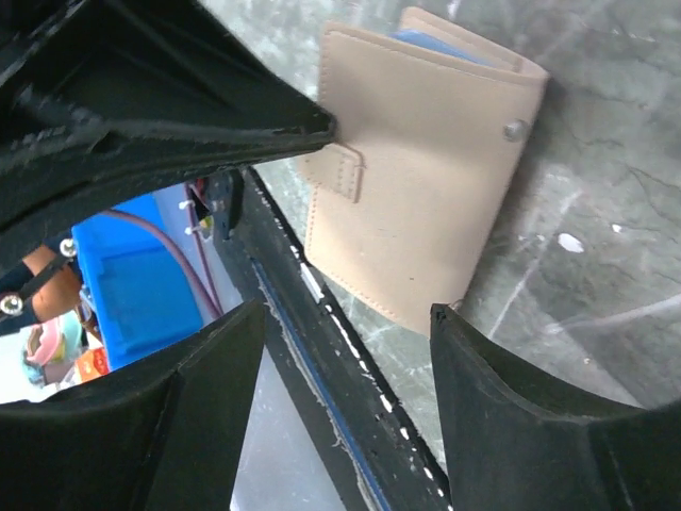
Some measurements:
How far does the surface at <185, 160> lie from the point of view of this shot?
14.2 cm.

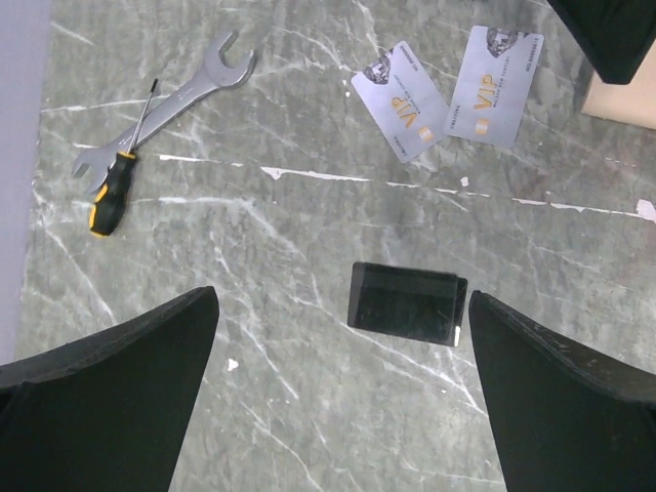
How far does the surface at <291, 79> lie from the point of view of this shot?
38.7 cm.

